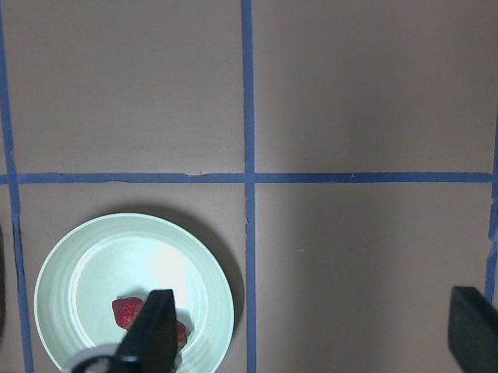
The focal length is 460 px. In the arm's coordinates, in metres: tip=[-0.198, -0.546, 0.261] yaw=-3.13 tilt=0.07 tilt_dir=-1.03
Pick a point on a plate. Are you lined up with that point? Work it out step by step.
Plate: pixel (82, 283)
Going straight down, the gripper lands at: (308, 187)
Offset right in the picture ≈ -0.228 m
Offset up in the picture ≈ -0.094 m
Picture right, in the arm's axes = (cos(yaw), sin(yaw)) = (cos(-3.13), sin(-3.13)) = (-1.000, -0.012)
Picture up, in the arm's axes = (-sin(yaw), cos(yaw)) = (0.012, -1.000)
Move = offset right · picture right + offset up · picture up = -0.228 · (-1.000, -0.012) + (-0.094) · (0.012, -1.000) = (0.227, 0.097) m
Target = tip + move = (-0.198, -0.546) + (0.227, 0.097) = (0.029, -0.449) m
Distance to move = √(0.227² + 0.097²) = 0.247 m
Lined up (within 0.02 m)? 0.247 ≥ 0.02, so no
